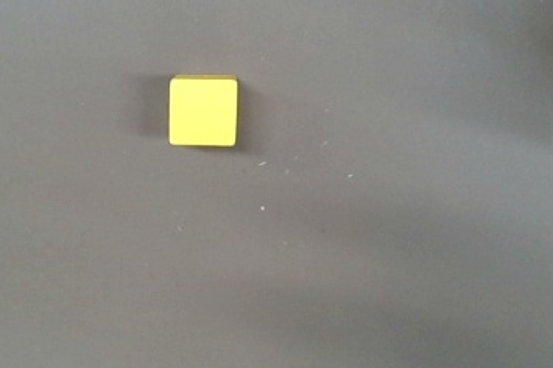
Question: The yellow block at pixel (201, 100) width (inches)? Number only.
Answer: 1.9

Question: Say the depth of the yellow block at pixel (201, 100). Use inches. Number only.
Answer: 17.8

